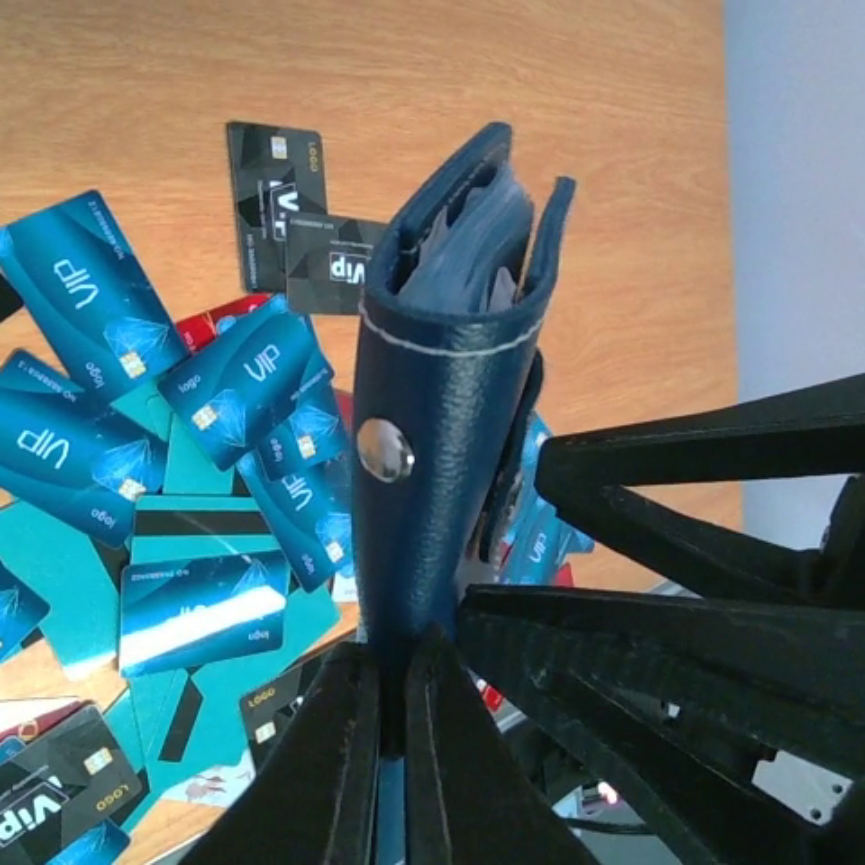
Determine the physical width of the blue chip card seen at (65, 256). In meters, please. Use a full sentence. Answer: Side to side, the width of the blue chip card seen at (65, 256) is about 0.052 m.
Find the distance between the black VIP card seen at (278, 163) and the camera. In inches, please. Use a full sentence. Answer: Seen from the camera, the black VIP card seen at (278, 163) lies at a depth of 14.4 in.
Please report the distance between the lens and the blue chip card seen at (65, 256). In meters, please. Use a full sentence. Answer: The camera is separated from the blue chip card seen at (65, 256) by 0.307 m.
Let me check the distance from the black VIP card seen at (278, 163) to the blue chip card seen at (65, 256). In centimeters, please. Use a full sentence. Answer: The straight-line distance between the black VIP card seen at (278, 163) and the blue chip card seen at (65, 256) is 12.0 cm.
